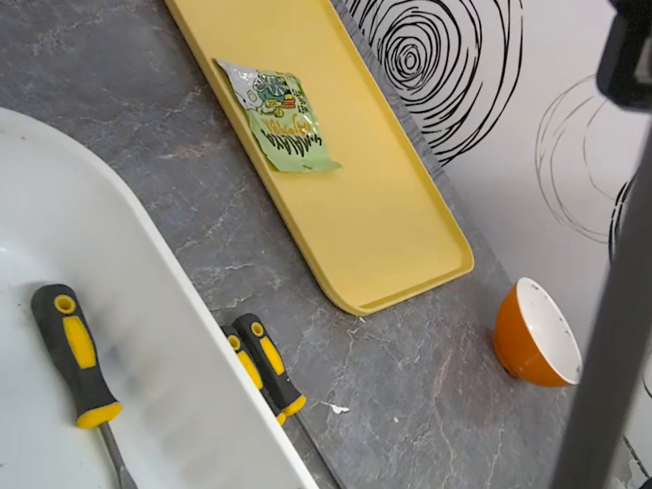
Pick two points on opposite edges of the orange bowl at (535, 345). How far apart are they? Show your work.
Physical size ~ 10.0 cm
Edge pixels: (508, 294), (557, 386)
Apparent size = sqrt((557 - 508)**2 + (386 - 294)**2) = 104 px
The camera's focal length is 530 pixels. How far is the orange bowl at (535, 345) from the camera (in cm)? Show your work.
Depth = focal length * physical size / apparent size = 530 * 10.0 / 104 = 51.0 cm
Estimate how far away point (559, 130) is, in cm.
69.6
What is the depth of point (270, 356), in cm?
30.2
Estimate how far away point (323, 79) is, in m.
0.549
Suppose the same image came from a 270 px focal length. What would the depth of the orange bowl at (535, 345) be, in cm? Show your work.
Depth = focal length * physical size / apparent size = 270 * 10.0 / 104 = 26.0 cm
